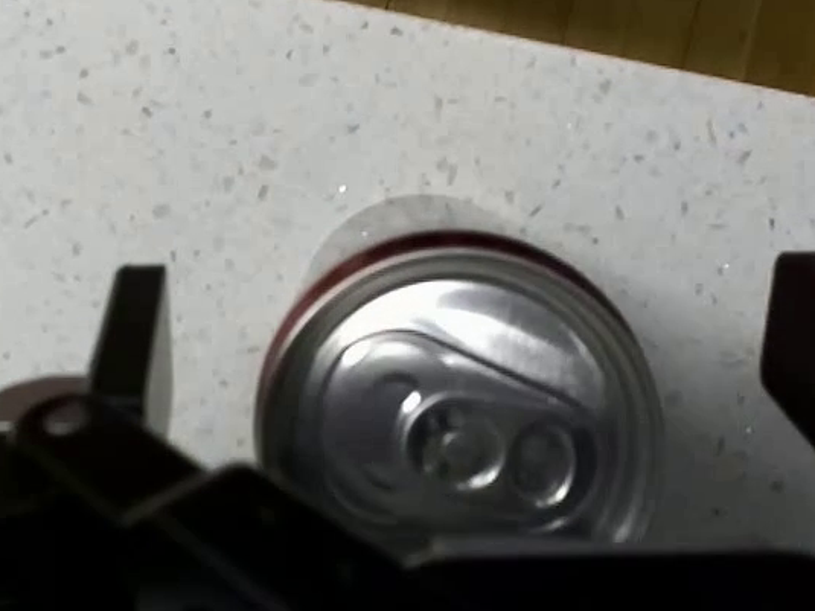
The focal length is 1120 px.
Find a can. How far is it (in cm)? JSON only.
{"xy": [456, 389], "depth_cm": 14.6}
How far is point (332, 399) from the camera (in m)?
0.147
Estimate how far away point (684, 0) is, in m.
1.065
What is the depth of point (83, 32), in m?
0.264
